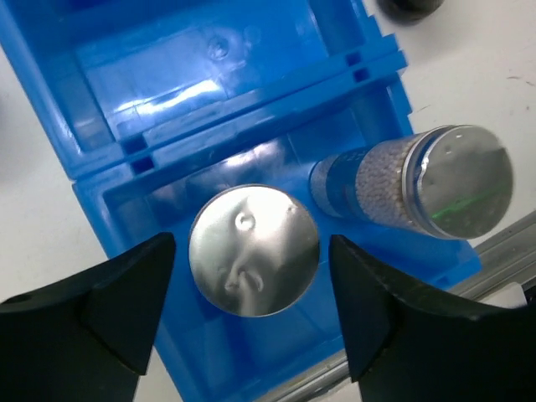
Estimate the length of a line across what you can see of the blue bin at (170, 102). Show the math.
Physical size ≈ 20.2 cm
Opposite edges: (89, 218), (406, 62)
Size in pixels = √((406 − 89)² + (218 − 62)²) = 353 px
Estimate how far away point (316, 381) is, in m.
0.318
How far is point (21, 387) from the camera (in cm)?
6.2
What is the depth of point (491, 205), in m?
0.165
